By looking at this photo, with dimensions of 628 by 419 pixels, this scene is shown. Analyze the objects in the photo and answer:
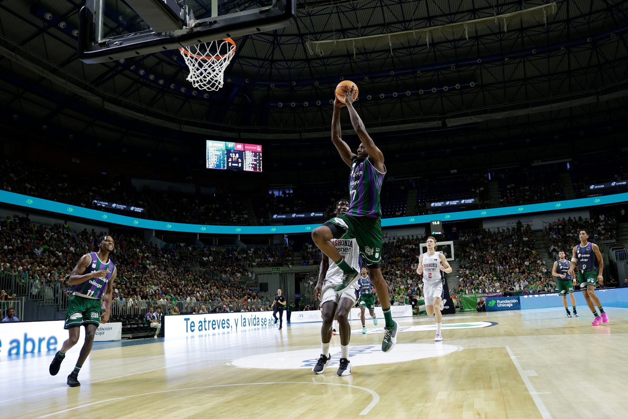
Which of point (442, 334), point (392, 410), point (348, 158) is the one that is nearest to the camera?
point (392, 410)

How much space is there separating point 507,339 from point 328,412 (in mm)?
6778

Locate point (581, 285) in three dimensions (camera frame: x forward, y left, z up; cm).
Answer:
(1209, -680, -194)

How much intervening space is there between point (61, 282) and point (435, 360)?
20.1 metres

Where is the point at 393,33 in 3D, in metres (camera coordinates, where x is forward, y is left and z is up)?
(27.28, -4.60, 10.08)

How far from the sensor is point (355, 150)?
44562 mm

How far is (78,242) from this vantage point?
2805 cm

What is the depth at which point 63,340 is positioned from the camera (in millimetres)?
15297

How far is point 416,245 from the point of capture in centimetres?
3978

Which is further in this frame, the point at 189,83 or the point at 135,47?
the point at 189,83

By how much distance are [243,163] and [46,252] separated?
52.5ft

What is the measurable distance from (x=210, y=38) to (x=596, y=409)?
20.0ft

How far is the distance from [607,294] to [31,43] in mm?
34642

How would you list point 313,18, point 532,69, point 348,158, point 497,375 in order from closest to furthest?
1. point 497,375
2. point 348,158
3. point 313,18
4. point 532,69

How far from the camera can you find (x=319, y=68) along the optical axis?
3419cm

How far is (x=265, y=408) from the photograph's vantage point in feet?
13.3

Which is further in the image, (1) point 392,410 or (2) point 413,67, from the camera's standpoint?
(2) point 413,67

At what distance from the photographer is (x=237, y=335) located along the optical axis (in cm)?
2038

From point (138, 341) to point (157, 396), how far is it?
14.5 metres

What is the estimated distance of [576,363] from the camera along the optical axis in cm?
554

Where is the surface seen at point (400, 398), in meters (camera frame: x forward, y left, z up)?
(4.14, -0.76, -1.65)

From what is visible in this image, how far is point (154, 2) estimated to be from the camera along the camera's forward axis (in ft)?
20.4

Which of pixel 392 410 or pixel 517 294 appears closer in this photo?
pixel 392 410
